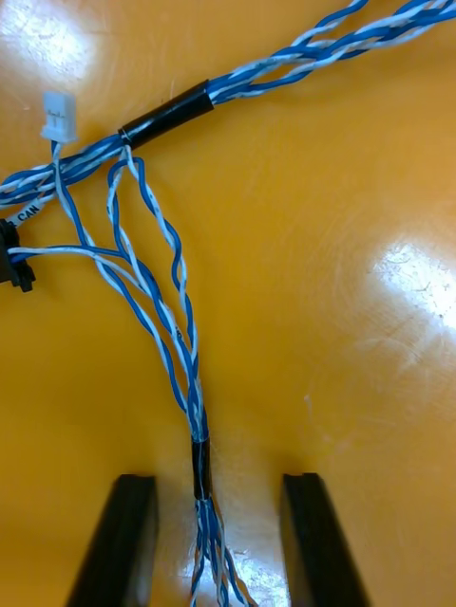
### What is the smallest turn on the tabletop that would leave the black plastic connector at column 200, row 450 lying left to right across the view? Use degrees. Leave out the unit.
87

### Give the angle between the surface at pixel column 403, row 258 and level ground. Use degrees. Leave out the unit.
0

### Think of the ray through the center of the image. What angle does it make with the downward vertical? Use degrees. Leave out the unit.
13

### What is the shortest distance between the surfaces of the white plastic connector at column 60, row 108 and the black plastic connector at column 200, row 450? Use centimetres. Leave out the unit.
7

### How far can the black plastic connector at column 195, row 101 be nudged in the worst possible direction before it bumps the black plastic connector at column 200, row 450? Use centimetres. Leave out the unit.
7

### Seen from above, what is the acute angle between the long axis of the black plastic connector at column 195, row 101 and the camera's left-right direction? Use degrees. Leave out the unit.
25

